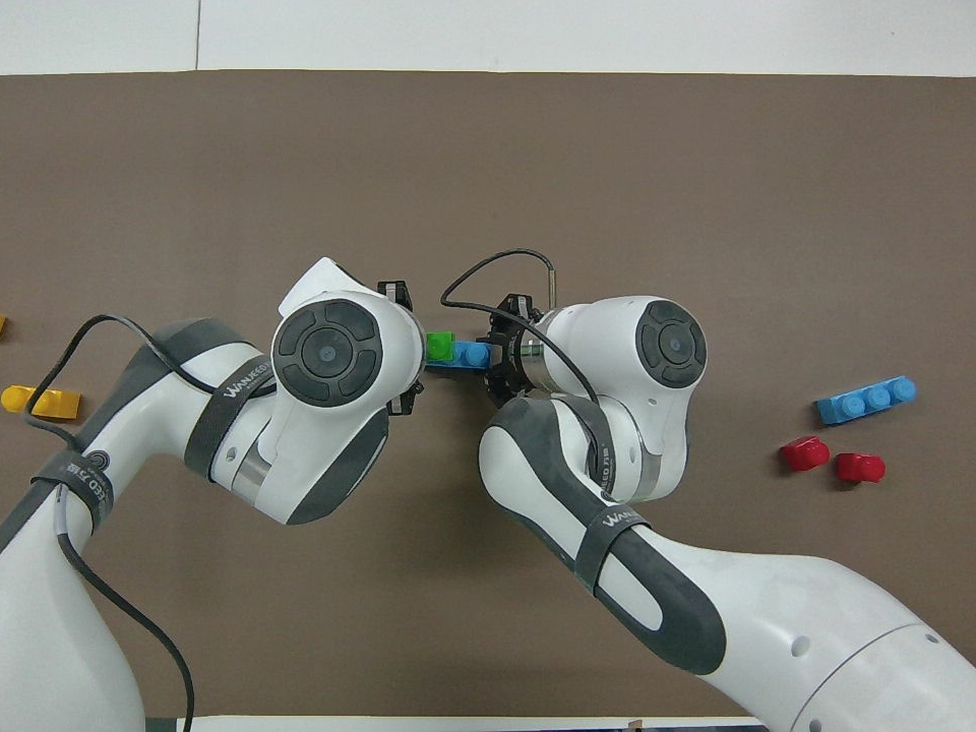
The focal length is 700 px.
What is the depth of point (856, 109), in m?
0.890
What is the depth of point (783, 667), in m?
0.392
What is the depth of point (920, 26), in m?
0.914
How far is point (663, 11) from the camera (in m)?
0.912
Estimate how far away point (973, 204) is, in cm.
88.1
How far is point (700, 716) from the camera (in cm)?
81.4
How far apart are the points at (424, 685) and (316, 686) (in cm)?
12.6
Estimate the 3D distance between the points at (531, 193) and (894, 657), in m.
0.653
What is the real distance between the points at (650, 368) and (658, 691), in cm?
48.1
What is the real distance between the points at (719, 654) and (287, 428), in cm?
30.2
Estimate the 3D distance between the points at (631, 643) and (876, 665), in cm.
48.1
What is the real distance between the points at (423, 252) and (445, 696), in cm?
53.4
